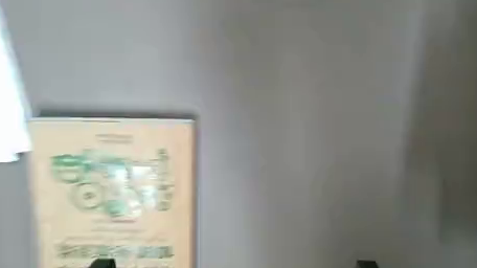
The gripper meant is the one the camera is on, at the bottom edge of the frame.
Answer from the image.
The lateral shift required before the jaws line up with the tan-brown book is 16 centimeters left.
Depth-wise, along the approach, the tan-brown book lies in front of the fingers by 29 centimeters.
